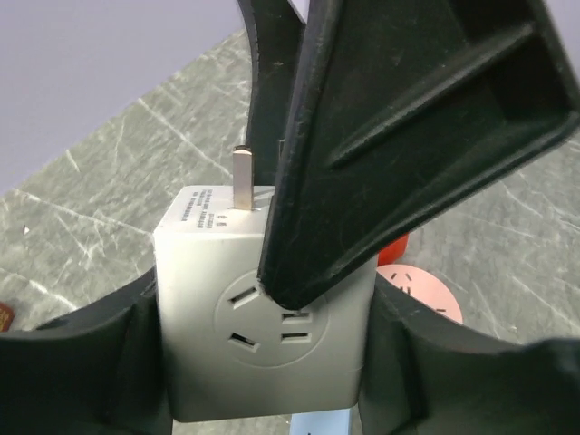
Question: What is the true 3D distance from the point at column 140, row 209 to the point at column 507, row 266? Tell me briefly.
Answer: That's roughly 430 millimetres.

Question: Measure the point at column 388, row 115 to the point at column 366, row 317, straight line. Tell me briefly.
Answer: The distance is about 55 millimetres.

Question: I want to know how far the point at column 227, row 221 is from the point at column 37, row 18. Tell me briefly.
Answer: Roughly 541 millimetres in a straight line.

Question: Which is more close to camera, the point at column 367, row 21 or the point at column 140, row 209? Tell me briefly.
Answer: That's the point at column 367, row 21.

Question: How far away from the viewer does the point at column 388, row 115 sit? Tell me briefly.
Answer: Maybe 78 millimetres.

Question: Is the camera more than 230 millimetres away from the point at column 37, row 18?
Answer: yes

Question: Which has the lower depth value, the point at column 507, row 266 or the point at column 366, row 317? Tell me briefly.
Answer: The point at column 366, row 317 is nearer the lens.

